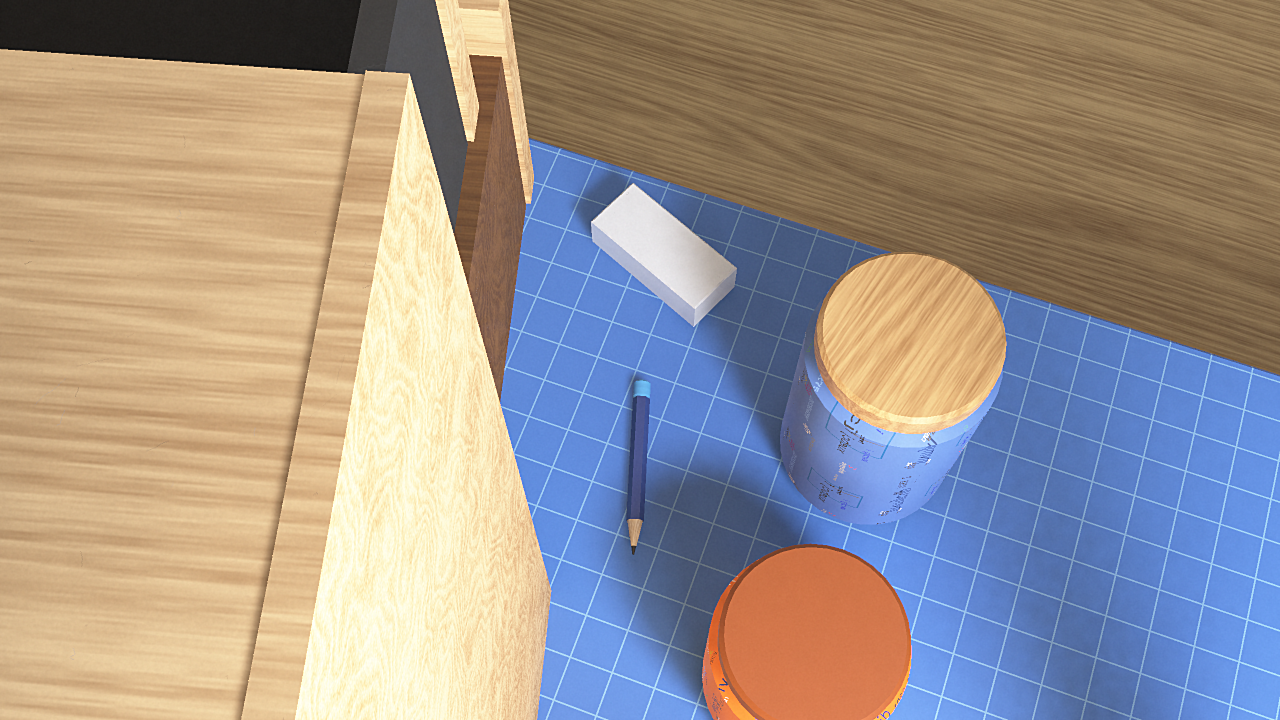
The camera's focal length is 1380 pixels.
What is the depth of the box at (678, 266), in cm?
70.4
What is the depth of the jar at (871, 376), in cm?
54.8
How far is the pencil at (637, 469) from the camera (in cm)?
67.4
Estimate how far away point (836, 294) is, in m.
0.545
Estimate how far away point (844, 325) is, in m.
0.540
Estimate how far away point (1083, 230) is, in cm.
154.6
